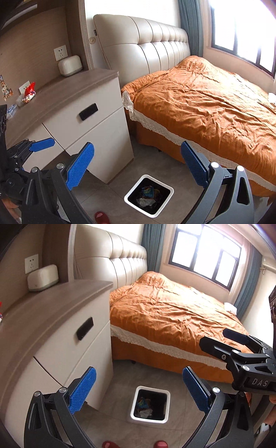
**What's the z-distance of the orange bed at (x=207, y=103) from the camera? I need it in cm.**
62.9 cm

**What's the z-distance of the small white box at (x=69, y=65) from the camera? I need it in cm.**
42.1 cm

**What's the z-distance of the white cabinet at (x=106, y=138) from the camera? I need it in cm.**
49.0 cm

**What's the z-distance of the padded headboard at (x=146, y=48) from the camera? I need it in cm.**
77.2 cm

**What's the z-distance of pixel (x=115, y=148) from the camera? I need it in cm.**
58.6 cm

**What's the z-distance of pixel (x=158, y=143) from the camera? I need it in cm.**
78.9 cm

